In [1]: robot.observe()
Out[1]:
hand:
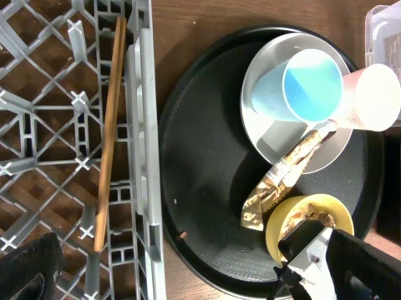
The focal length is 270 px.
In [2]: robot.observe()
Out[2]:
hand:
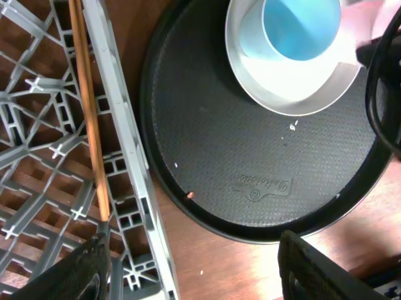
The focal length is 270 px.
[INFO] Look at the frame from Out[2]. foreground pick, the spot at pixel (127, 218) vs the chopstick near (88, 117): the chopstick near (88, 117)
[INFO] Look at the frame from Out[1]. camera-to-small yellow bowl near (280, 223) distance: 33.8 centimetres
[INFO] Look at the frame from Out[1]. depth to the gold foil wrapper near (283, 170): 34.2 centimetres
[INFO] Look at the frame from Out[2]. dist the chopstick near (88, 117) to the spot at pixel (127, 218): 12.6 centimetres
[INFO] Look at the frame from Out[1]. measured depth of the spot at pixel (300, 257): 23.2 centimetres
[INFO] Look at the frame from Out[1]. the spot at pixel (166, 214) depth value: 31.9 centimetres
